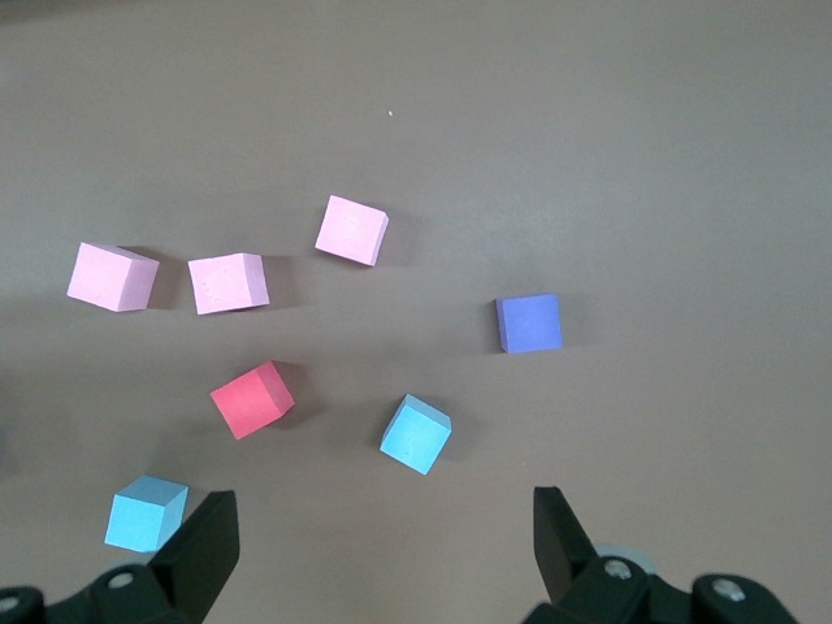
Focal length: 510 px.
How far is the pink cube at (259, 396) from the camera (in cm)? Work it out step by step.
Physical size ~ 7.6 cm
Edge pixels: (224, 417), (284, 383)
Size in pixels = sqrt((284 - 224)**2 + (417 - 383)**2) = 69 px
Distance from the camera = focal length * physical size / size in pixels = 510 * 7.6 / 69 = 56.2 cm
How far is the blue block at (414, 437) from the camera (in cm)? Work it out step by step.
Physical size ~ 6.9 cm
Edge pixels: (401, 462), (431, 407)
Size in pixels = sqrt((431 - 401)**2 + (462 - 407)**2) = 63 px
Distance from the camera = focal length * physical size / size in pixels = 510 * 6.9 / 63 = 55.9 cm
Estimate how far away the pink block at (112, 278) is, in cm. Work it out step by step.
Physical size ~ 6.9 cm
Edge pixels: (104, 307), (121, 248)
Size in pixels = sqrt((121 - 104)**2 + (307 - 248)**2) = 61 px
Distance from the camera = focal length * physical size / size in pixels = 510 * 6.9 / 61 = 57.7 cm
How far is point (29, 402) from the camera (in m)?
0.63
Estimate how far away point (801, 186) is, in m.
0.59
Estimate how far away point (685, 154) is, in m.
0.59
